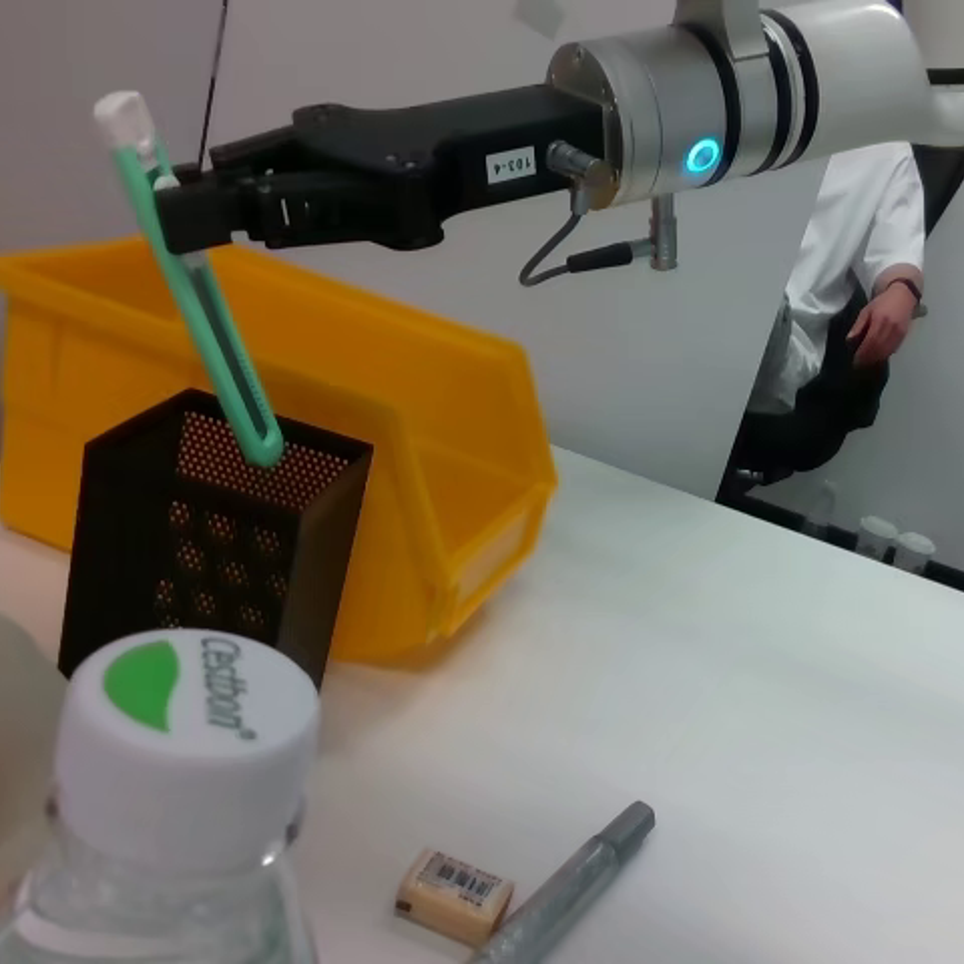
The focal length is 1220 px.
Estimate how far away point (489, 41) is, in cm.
78.0
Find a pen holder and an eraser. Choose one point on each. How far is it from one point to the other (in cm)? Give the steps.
Pen holder: at (191, 537), depth ≈ 38.0 cm
Eraser: at (460, 902), depth ≈ 37.8 cm
Difference across the image ≈ 14.0 cm
Depth difference = 38.0 - 37.8 = 0.2 cm
Distance = √(difference across the image² + depth difference²) = √(14.0² + 0.2²) = 14.0 cm
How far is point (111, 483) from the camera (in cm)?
37.8
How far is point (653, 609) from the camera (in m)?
0.634
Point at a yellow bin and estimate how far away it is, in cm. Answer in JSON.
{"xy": [384, 372], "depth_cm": 58.8}
